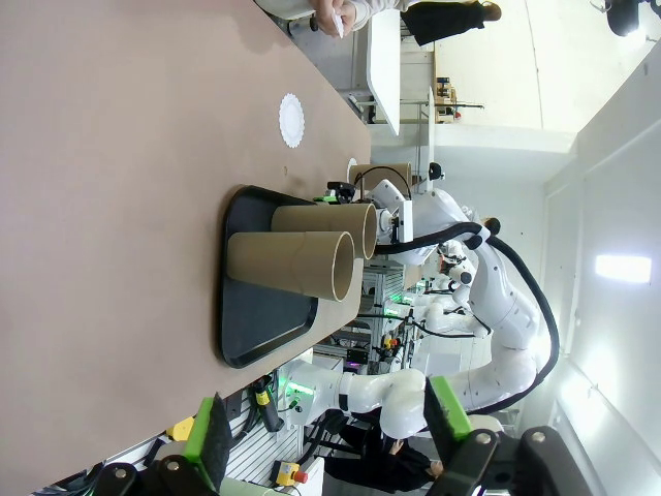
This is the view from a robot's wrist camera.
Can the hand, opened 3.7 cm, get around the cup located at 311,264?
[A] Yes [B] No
B
